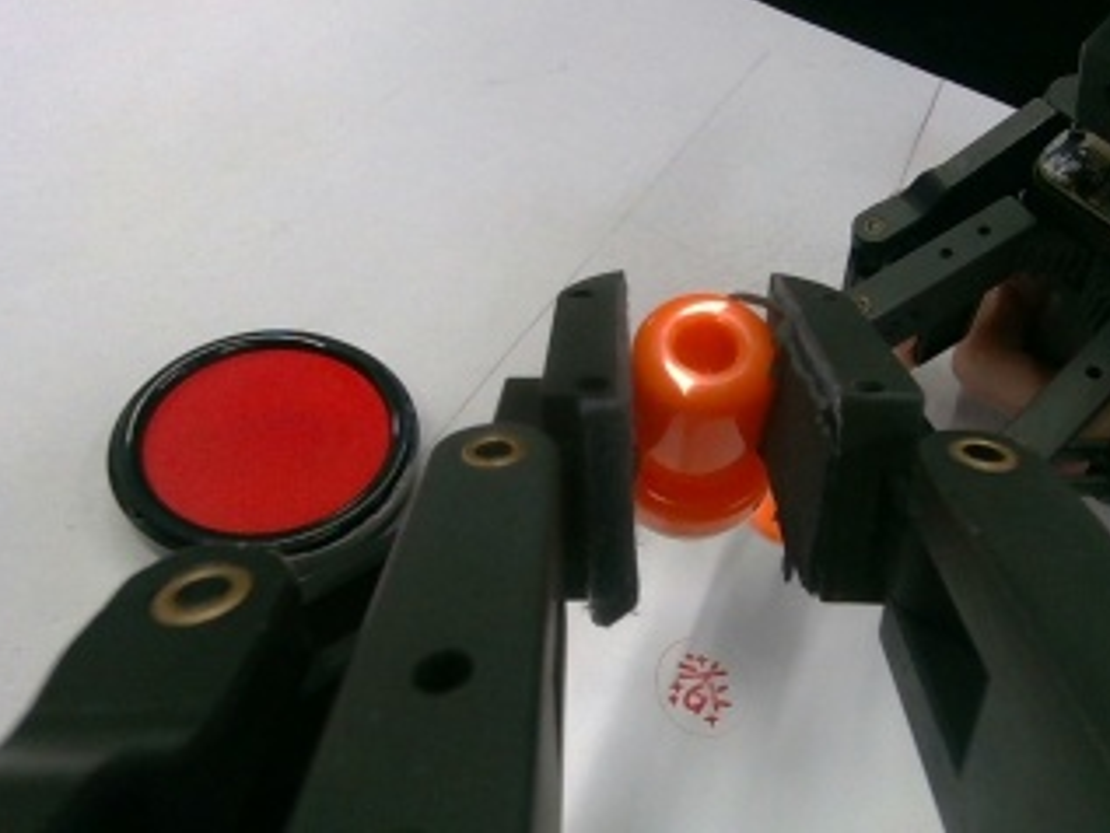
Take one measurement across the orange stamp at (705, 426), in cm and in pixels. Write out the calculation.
Physical size ≈ 3.2 cm
Edge pixels: (705, 295), (705, 533)
Size in pixels = 533 - 295 = 238 px
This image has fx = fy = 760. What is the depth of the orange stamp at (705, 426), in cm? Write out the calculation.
Depth = focal length · physical size / size in pixels = 760 · 3.2 / 238 = 10.2 cm
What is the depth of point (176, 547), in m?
0.164
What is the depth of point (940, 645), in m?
0.073
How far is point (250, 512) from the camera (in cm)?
17.2
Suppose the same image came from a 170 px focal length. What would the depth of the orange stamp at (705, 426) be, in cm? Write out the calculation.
Depth = focal length · physical size / size in pixels = 170 · 3.2 / 238 = 2.3 cm
